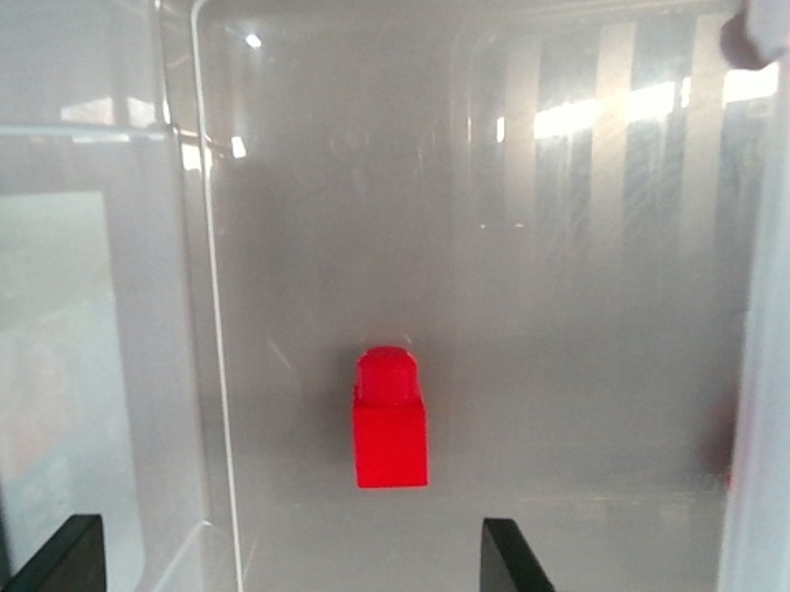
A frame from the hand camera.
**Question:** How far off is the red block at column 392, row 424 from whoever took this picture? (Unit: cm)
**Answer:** About 26.6 cm from the camera.

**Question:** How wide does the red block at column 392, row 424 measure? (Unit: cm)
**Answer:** Best guess: 3.1 cm.

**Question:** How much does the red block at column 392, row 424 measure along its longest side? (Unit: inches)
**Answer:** It's 2.4 in long.

